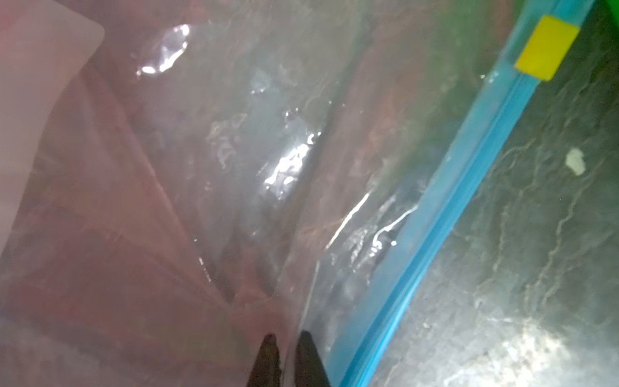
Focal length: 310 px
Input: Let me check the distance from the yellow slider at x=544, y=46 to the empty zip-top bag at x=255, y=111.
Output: 3.6 in
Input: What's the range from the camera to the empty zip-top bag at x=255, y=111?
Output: 4.1 in
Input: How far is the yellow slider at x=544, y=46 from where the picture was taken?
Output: 3.9 in
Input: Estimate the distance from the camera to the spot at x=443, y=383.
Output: 4.2 in
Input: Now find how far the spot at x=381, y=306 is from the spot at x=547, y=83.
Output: 3.3 in
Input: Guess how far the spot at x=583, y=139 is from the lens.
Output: 4.0 in
